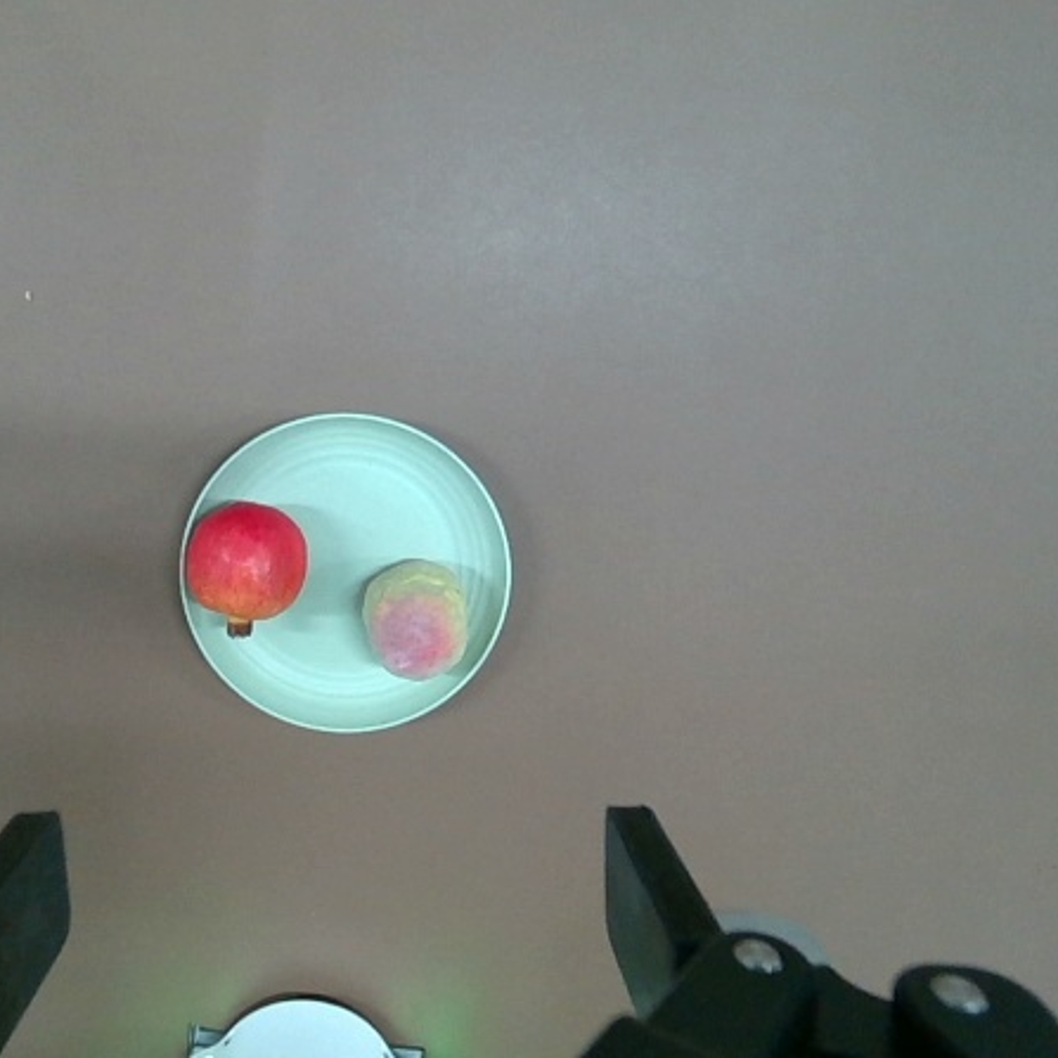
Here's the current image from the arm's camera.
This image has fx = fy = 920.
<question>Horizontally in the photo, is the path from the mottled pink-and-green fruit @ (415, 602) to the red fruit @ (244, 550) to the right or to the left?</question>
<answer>left</answer>
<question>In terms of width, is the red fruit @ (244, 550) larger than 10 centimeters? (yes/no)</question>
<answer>no</answer>
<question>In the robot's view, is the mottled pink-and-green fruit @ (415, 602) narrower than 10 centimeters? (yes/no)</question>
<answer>yes</answer>
